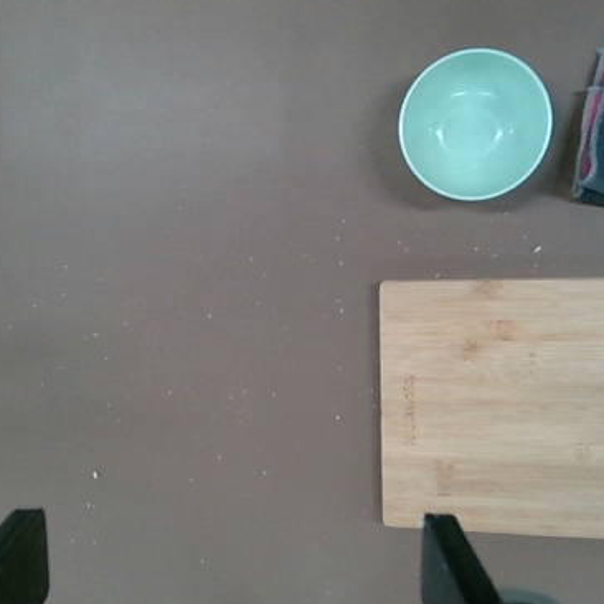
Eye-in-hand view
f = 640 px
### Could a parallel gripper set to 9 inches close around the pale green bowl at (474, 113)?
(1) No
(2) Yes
2

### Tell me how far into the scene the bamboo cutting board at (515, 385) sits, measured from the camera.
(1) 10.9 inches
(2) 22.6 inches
2

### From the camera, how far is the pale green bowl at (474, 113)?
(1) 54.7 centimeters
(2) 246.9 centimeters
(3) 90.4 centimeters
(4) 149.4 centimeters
1

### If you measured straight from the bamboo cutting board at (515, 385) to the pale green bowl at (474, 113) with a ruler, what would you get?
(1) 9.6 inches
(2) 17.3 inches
1

